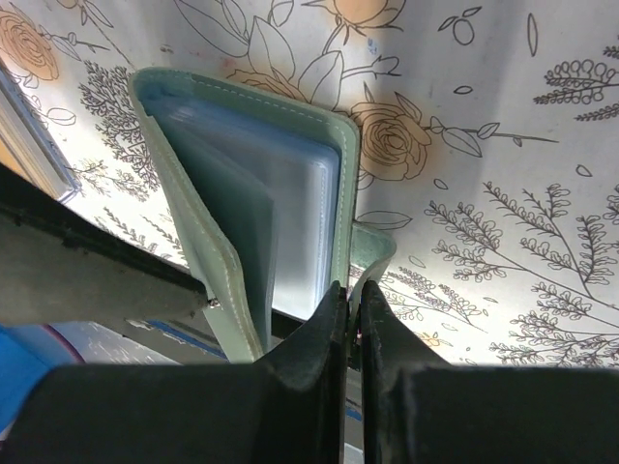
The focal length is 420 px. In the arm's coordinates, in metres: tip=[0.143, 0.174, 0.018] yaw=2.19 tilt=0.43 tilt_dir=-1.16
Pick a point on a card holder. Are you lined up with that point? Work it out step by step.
Card holder: at (221, 229)
Where the gripper would land: (367, 266)
Offset right in the image ~ -0.038 m
Offset up in the image ~ 0.029 m
Image right, in the arm's axes = (cos(yaw), sin(yaw)) = (cos(2.19), sin(2.19)) = (-0.580, 0.814)
Image up, in the arm's axes = (-sin(yaw), cos(yaw)) = (-0.814, -0.580)
Move = offset right * image right + offset up * image up = -0.038 * (-0.580, 0.814) + 0.029 * (-0.814, -0.580) = (-0.002, -0.048) m
New position = tip + move = (0.143, 0.174) + (-0.002, -0.048) = (0.141, 0.126) m
Length of the move = sqrt((-0.002)**2 + (-0.048)**2) = 0.048 m
Lined up (within 0.02 m)? 0.048 >= 0.02, so no
